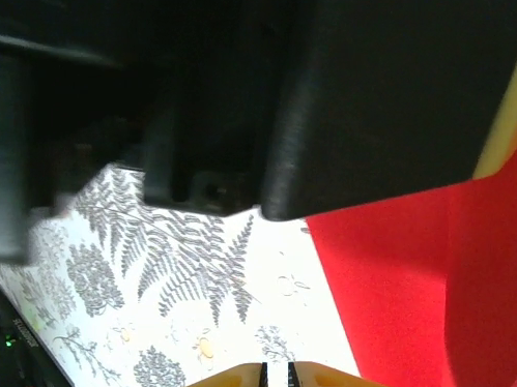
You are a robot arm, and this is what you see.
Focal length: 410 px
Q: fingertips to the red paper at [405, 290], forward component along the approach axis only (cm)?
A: Roughly 3.4 centimeters
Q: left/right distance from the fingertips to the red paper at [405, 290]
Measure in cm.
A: 4.0 centimeters to the right
